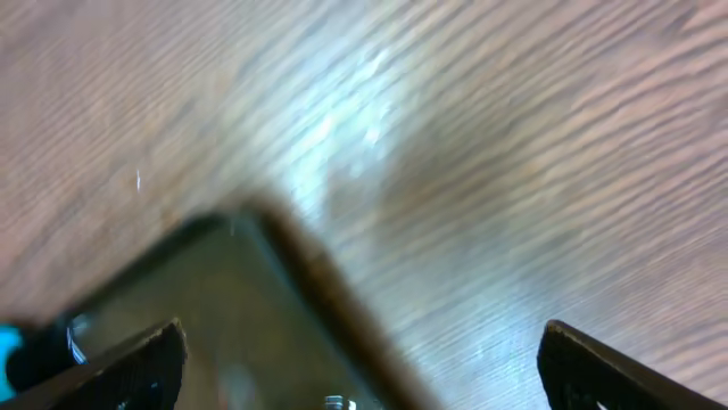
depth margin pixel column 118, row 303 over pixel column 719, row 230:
1.7 inches
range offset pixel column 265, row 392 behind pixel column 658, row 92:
2.2 inches
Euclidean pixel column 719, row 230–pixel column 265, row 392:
11.7 inches
